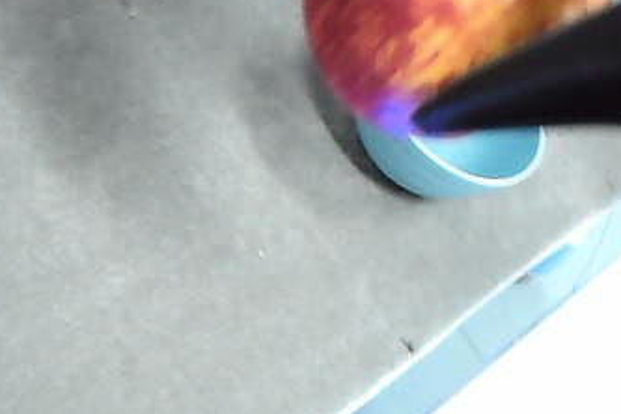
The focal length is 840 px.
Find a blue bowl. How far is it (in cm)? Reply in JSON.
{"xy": [478, 163], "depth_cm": 50.5}
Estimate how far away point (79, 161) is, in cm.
42.7
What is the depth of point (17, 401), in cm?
36.7
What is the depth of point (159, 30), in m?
0.483
